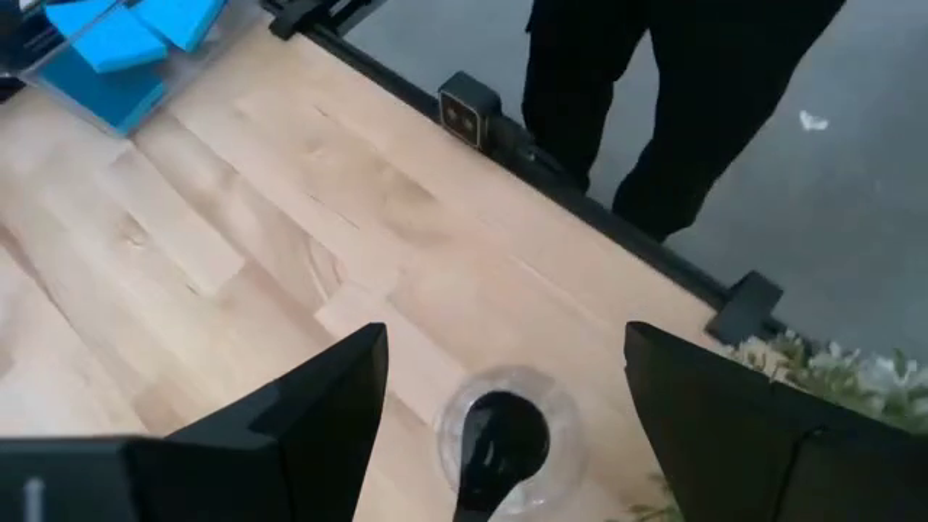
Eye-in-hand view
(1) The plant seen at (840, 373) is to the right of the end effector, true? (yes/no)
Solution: Yes.
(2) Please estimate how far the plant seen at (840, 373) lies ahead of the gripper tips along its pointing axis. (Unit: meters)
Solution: 0.164
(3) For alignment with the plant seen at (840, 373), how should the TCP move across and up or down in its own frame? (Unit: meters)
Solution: 0.231 to the right, 0.114 down
